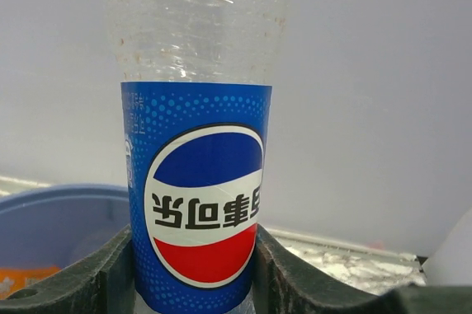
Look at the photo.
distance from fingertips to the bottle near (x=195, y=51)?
It measures 3.3 inches.
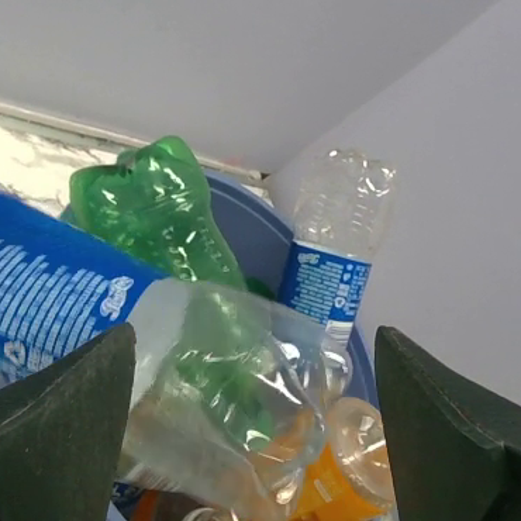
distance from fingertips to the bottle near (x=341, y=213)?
It measures 8.1 inches.
